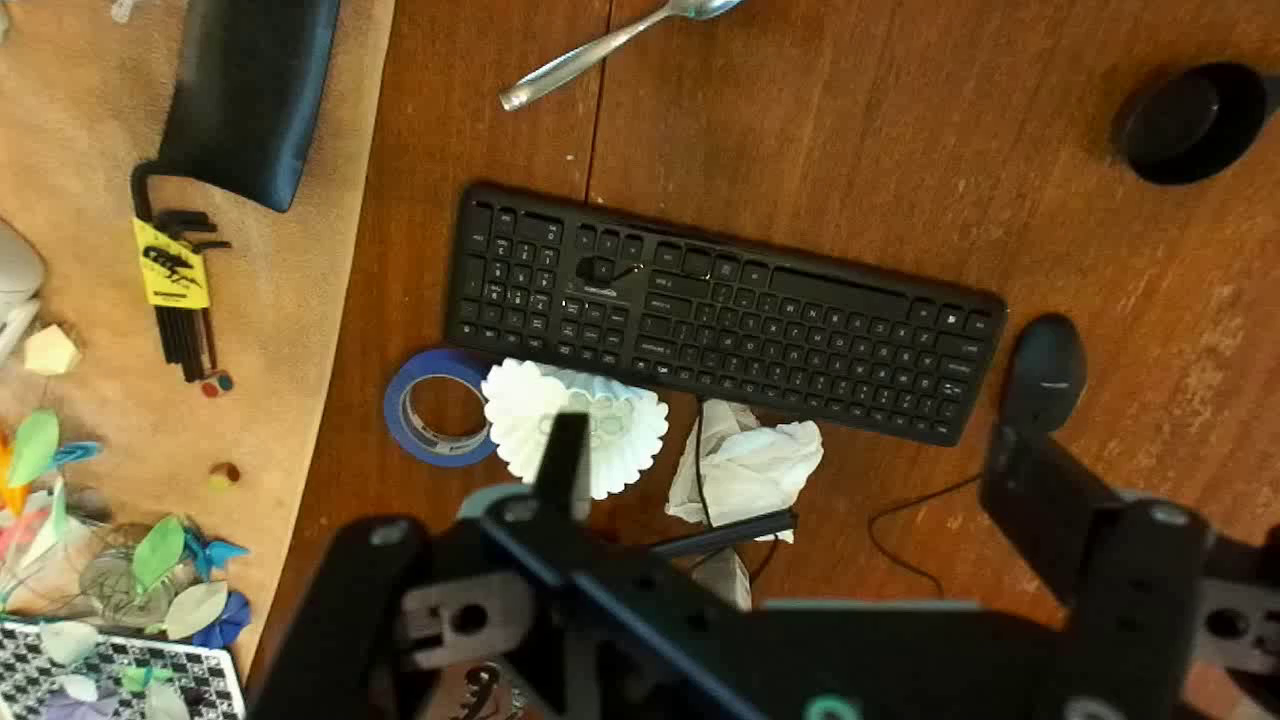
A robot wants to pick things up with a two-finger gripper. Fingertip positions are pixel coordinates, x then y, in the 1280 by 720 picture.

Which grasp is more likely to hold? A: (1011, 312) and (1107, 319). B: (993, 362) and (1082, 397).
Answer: B

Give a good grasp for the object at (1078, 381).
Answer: [[996, 362], [1090, 370]]

